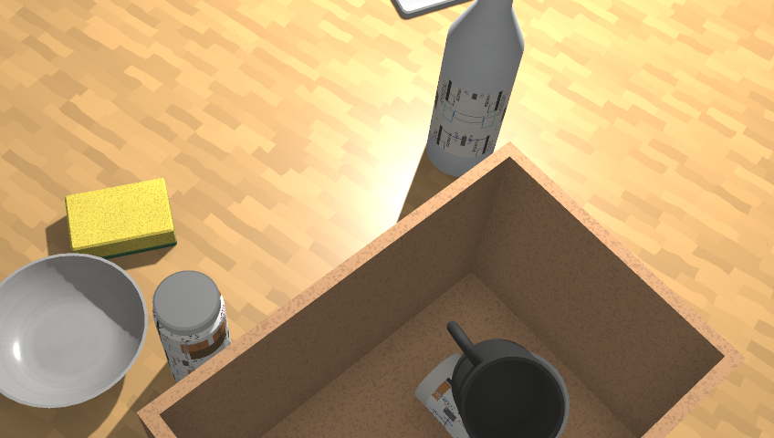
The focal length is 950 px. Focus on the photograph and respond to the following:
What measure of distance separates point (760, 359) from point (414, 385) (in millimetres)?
360

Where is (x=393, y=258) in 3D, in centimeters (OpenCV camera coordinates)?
(0.6, 3.3, 79.5)

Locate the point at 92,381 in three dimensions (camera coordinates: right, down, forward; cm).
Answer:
(-28.0, 15.5, 90.5)

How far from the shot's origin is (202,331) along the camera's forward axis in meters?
0.804

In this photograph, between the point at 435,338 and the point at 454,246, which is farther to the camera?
the point at 435,338

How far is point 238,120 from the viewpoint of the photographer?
3.548 feet

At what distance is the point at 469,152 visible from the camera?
102.3 centimetres

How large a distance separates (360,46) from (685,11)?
1.390 feet

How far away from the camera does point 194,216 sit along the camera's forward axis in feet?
3.328

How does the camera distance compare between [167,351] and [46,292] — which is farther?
[46,292]

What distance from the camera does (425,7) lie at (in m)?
1.174

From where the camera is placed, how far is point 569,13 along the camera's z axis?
120.1 cm

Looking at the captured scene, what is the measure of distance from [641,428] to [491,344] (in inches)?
7.82

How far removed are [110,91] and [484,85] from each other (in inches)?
17.44

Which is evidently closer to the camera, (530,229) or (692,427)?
(530,229)

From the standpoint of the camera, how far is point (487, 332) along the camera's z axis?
0.968m

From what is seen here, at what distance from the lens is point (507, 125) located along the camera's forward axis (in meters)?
1.105
